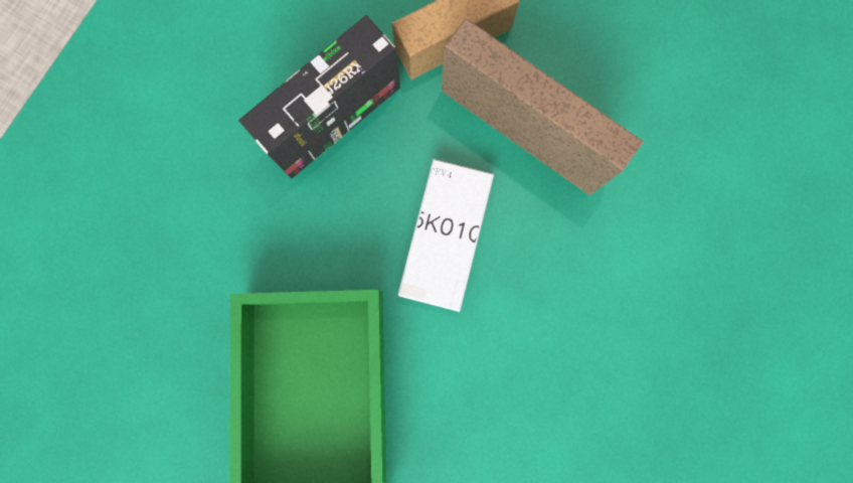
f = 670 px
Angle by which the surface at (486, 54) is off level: 0°
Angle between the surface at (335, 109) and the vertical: 0°
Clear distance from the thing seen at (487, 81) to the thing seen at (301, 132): 2.1 cm
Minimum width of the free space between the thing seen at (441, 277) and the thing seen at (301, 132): 4.0 cm
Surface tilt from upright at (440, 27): 90°
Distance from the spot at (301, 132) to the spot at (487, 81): 8.3 cm
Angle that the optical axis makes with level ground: 84°
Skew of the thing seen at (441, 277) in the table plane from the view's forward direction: 14°
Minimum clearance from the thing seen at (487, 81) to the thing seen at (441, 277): 2.1 cm
